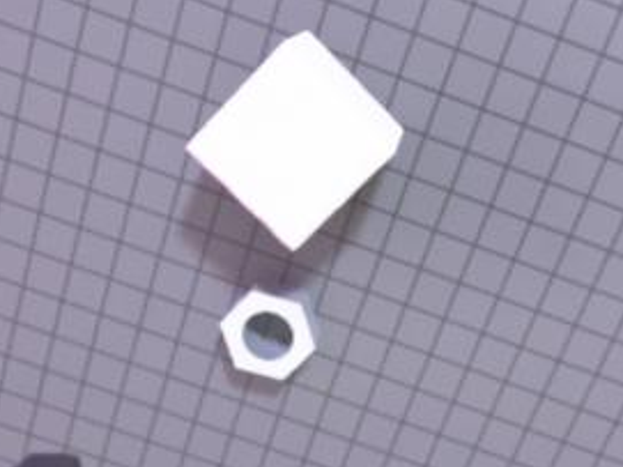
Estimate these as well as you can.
[request] How far does the camera sit from the nut seen at <263, 350>?
[reply] I'd say 0.227 m.
[request] What's the depth of the block seen at <297, 139> in this frame?
[reply] The depth is 0.187 m.
[request] What distance separates the spot at pixel <495, 291> from the camera?
[reply] Close to 0.219 m.
[request] Depth-wise, which is further back, the spot at pixel <265, 141> or the spot at pixel <488, 256>?
[reply] The spot at pixel <488, 256> is the farther one.
